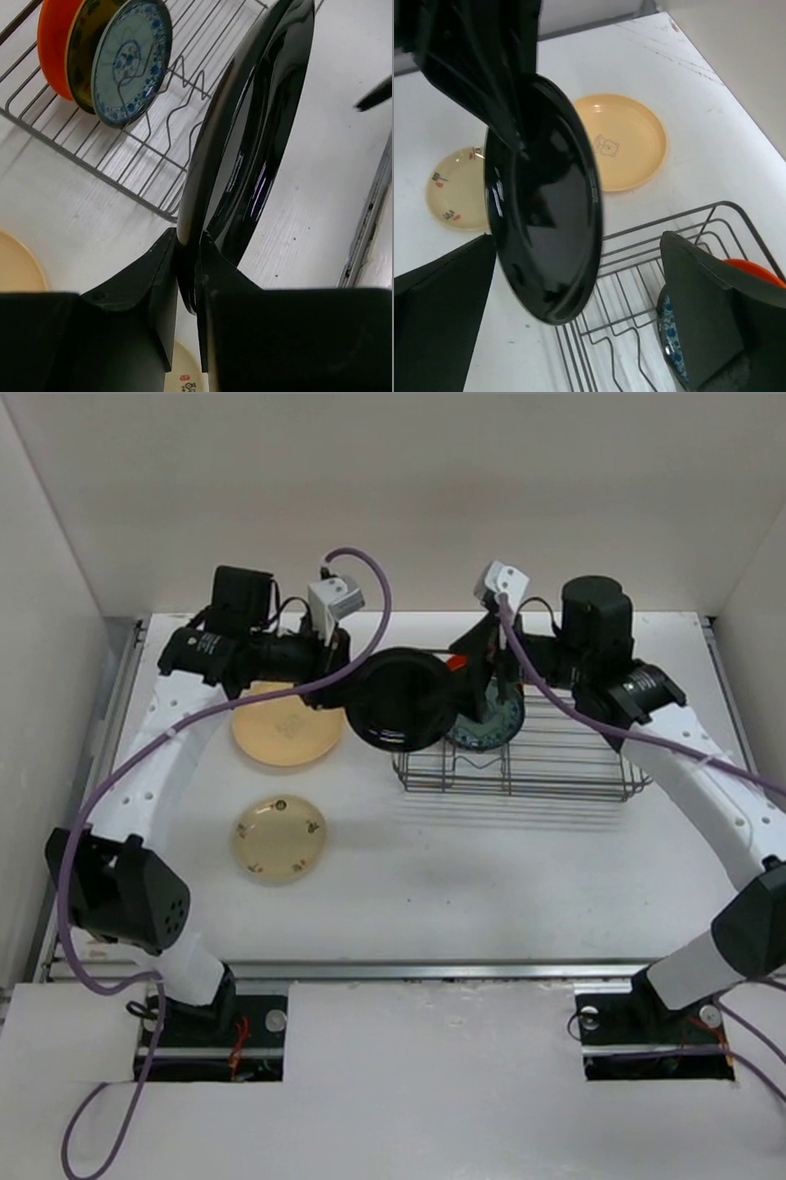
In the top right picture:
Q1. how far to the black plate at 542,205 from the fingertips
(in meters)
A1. Approximately 0.076 m

